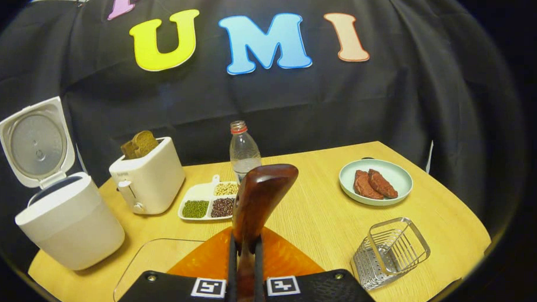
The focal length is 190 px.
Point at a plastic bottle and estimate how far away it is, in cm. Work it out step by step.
Location: (243, 148)
Edges: (230, 154), (257, 147)
Size in pixels = √((257 − 230)² + (154 − 147)²) = 28 px
Actual size ≈ 5.6 cm
Depth = focal length × actual size ÷ size in pixels = 190 × 5.6 ÷ 28 = 38.0 cm
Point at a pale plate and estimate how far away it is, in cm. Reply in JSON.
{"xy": [392, 171], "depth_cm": 41.0}
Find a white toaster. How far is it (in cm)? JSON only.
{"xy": [149, 175], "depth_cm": 41.0}
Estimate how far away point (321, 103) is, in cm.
73.5
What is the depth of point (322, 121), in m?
0.76
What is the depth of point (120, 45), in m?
0.61
